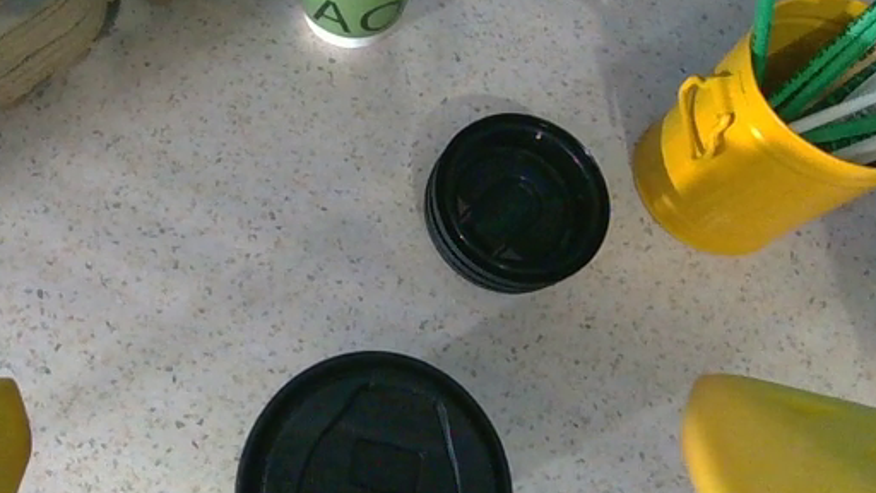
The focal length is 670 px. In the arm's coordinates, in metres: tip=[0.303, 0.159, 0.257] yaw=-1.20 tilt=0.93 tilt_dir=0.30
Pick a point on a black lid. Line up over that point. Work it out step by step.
Black lid: pixel (372, 464)
Spot straight below the gripper: (316, 461)
Error right in the picture ≈ 0.017 m
Error up in the picture ≈ 0.000 m
Picture right, in the arm's axes = (cos(yaw), sin(yaw)) = (cos(-1.20), sin(-1.20)) = (0.362, -0.932)
Picture up, in the arm's axes = (-sin(yaw), cos(yaw)) = (0.932, 0.362)
Move = error right × picture right + error up × picture up = 0.017 × (0.362, -0.932) + 0.000 × (0.932, 0.362) = (0.006, -0.016) m
Target = tip + move = (0.303, 0.159) + (0.006, -0.016) = (0.309, 0.143) m
Length of the move = √(0.006² + (-0.016)²) = 0.017 m
Lined up before the move (within 0.02 m)? 0.017 < 0.02, so yes
